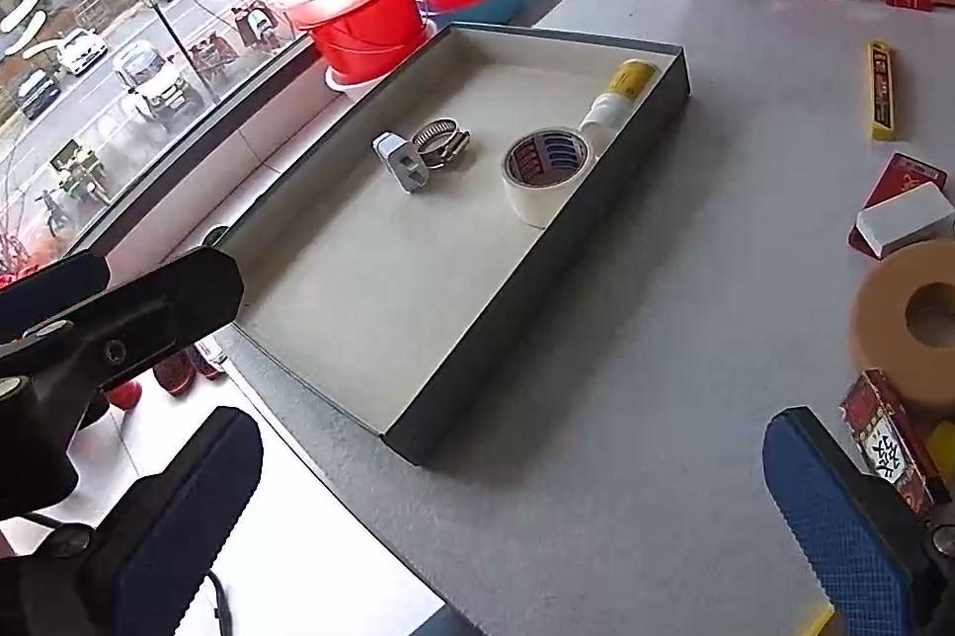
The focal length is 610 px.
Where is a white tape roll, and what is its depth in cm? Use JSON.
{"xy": [546, 164], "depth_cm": 35.8}
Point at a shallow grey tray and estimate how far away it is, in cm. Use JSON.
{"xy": [382, 298], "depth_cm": 33.5}
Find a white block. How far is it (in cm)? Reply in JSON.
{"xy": [909, 217], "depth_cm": 24.5}
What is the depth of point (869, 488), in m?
0.077
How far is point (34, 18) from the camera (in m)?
1.088
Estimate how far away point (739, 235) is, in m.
0.297
